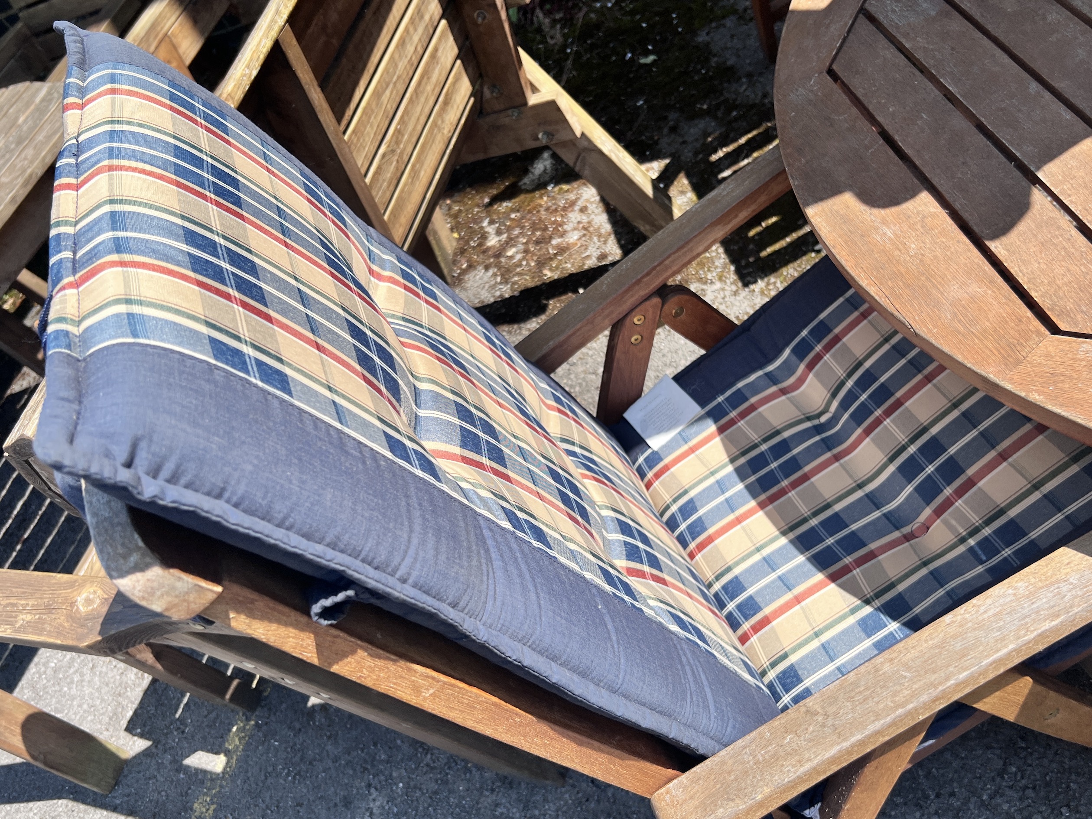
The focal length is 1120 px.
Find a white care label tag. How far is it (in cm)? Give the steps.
Location: (662, 412)
Endpoints: (638, 433), (685, 393)
Size in the image = sqrt((685 - 638)**2 + (433 - 393)**2) = 62 px
True size ~ 5.9 cm
Distance = focal length * true size / size in the image = 1120 * 5.9 / 62 = 106.6 cm
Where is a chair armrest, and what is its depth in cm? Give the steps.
Location: (658, 261)
Endpoints: (528, 359), (782, 163)
Size in the image = sqrt((782 - 528)**2 + (359 - 163)**2) = 321 px
True size ~ 28.4 cm
Distance = focal length * true size / size in the image = 1120 * 28.4 / 321 = 99.1 cm
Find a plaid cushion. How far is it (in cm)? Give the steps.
Location: (328, 349)
Endpoints: (60, 157), (759, 681)
Size in the image = sqrt((759 - 60)**2 + (681 - 157)**2) = 874 px
True size ~ 56.2 cm
Distance = focal length * true size / size in the image = 1120 * 56.2 / 874 = 72.0 cm
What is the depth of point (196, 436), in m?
0.545
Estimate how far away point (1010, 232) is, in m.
0.810
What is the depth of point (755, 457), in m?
1.022
